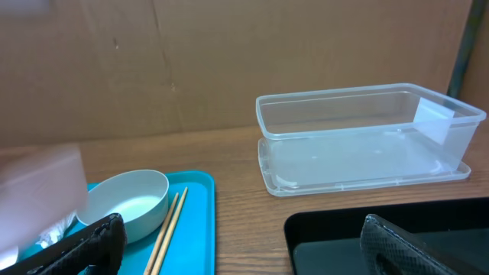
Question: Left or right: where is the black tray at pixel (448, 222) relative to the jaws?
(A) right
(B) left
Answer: (A)

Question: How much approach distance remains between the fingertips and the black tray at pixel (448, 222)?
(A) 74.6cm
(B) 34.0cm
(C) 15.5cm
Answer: (C)

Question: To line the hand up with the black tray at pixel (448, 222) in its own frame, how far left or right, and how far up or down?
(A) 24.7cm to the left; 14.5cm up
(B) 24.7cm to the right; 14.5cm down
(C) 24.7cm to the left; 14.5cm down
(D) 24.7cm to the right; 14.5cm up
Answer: (B)

